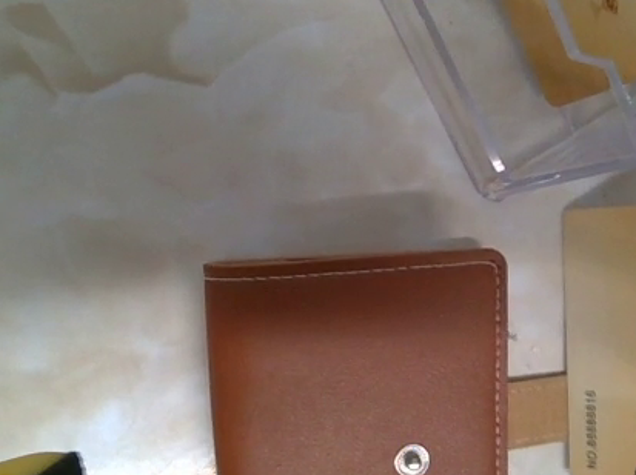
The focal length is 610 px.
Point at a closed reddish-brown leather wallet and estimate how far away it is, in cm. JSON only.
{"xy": [356, 431], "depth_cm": 15.1}
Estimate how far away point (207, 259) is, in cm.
15.3
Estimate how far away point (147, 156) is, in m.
0.146
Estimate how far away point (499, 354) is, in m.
0.154
